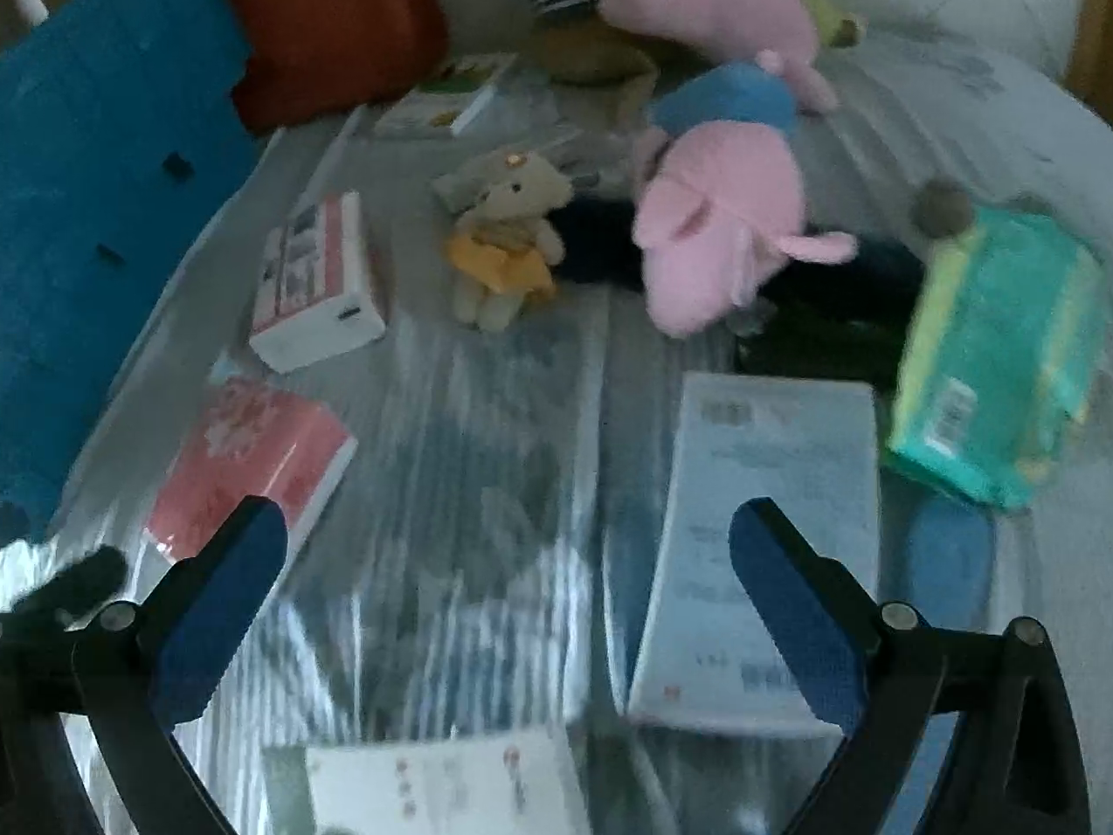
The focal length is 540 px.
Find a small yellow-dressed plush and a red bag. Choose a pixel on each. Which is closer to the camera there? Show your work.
Small yellow-dressed plush: at (502, 249), depth ≈ 31.5 cm
Red bag: at (337, 9), depth ≈ 46.4 cm
Depths: 31.5 < 46.4
Closer: small yellow-dressed plush
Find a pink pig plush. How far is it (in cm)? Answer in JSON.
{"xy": [721, 217], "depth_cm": 22.0}
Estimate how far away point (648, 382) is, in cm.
28.1
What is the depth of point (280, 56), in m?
0.501
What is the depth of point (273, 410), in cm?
26.5
